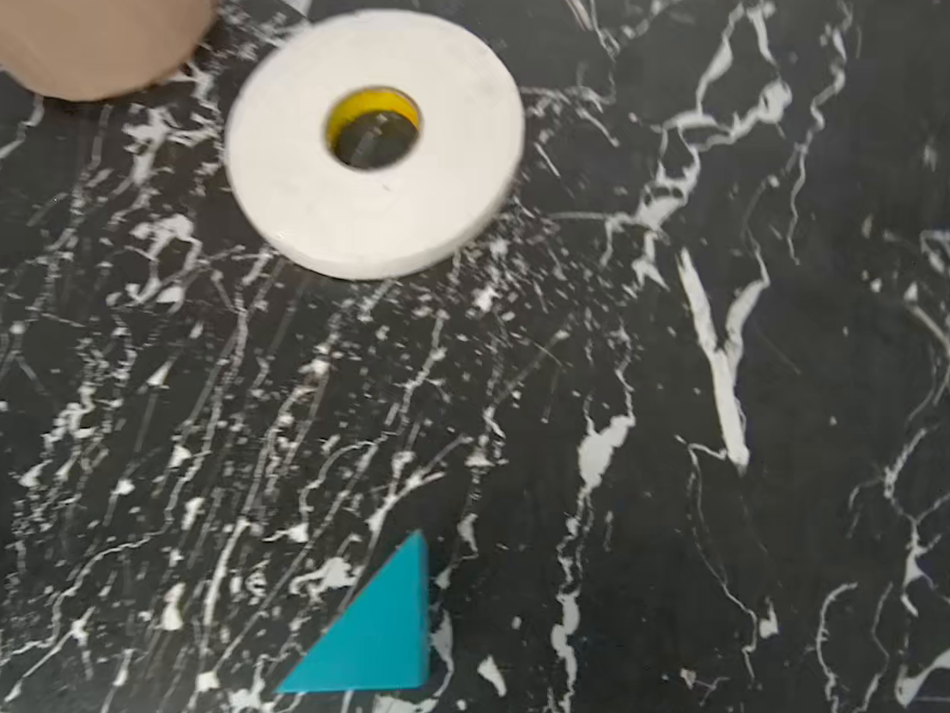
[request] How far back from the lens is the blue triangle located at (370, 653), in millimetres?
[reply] approximately 158 millimetres
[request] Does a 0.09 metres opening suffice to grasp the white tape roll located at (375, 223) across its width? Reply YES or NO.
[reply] NO
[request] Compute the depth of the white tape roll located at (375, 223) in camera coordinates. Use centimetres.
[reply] approximately 22.5 centimetres
